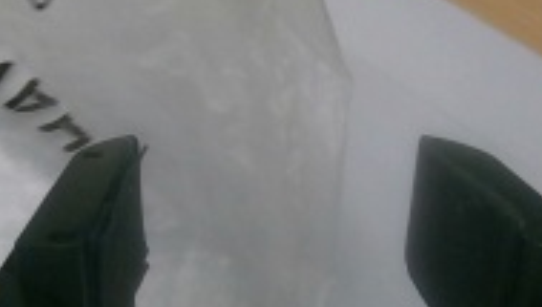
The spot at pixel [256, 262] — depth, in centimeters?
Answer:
16.5 cm
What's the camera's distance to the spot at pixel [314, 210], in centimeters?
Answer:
16.8 cm
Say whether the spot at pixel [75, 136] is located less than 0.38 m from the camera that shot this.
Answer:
yes
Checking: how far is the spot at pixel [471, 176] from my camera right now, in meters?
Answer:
0.089 m
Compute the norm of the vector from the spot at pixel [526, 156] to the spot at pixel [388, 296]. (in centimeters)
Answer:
7.3 cm
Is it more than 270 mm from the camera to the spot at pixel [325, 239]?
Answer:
no
